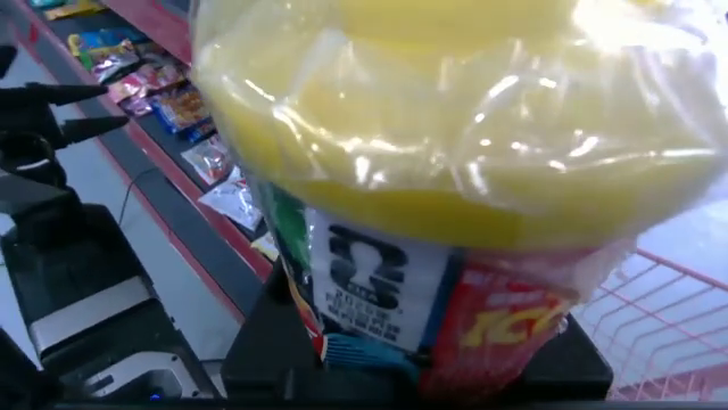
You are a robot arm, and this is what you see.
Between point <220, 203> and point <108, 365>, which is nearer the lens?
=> Point <108, 365>.
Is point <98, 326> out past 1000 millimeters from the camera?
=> No.
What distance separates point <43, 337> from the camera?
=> 455 millimeters.
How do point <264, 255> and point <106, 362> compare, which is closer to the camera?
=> Point <106, 362>.
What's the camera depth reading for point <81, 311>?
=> 487 millimeters.
